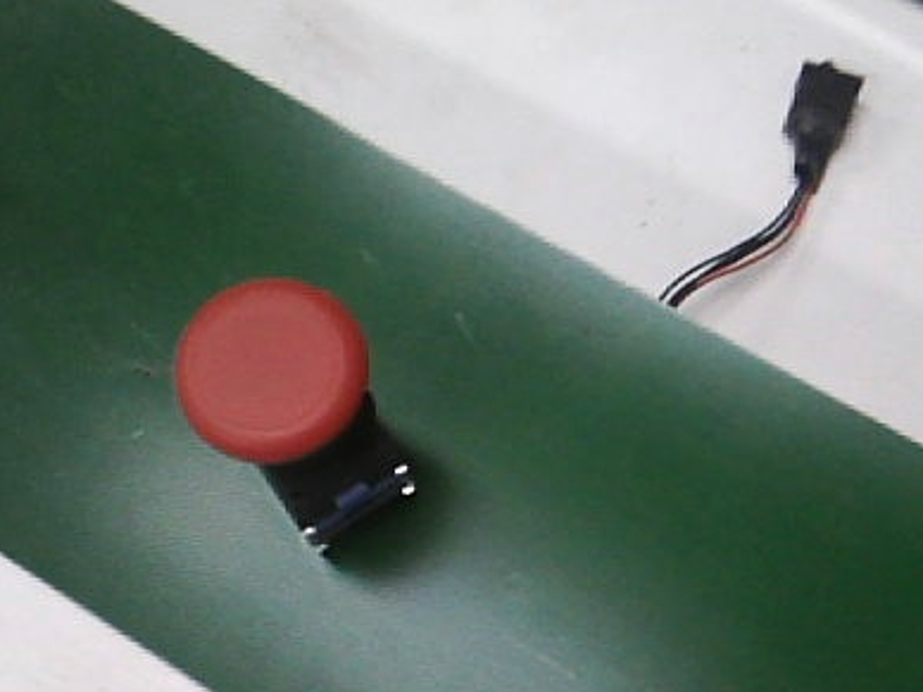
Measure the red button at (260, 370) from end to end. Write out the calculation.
Actual size ≈ 3.4 cm
Edges: (177, 370), (367, 370)
Apparent size = 367 − 177 = 190 px
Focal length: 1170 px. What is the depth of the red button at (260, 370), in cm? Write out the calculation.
Distance from the camera = focal length × actual size / apparent size = 1170 × 3.4 / 190 = 20.9 cm
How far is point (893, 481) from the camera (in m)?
0.289
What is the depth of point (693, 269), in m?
0.361
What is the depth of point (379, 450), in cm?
28.3
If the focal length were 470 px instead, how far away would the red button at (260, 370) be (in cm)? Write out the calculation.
Distance from the camera = focal length × actual size / apparent size = 470 × 3.4 / 190 = 8.4 cm
